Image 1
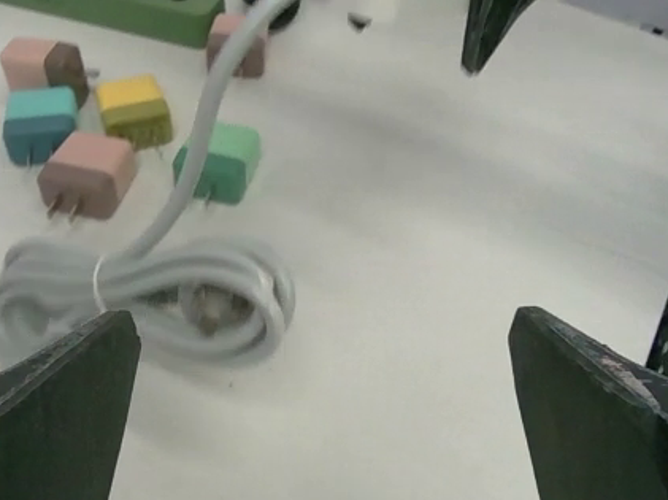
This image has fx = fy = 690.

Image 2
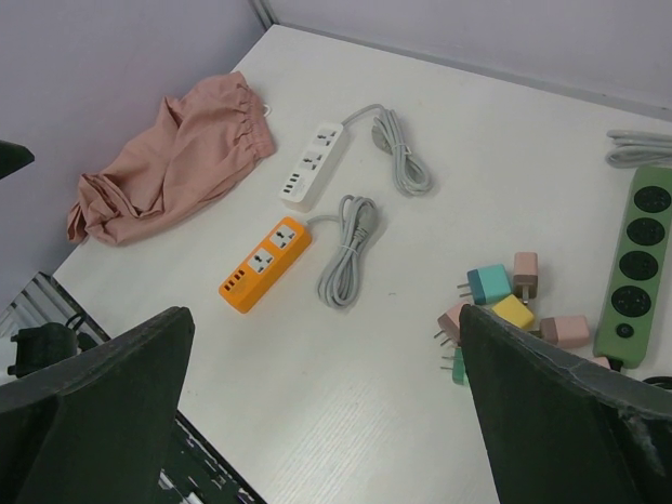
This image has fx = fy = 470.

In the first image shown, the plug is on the left.
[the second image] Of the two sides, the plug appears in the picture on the right.
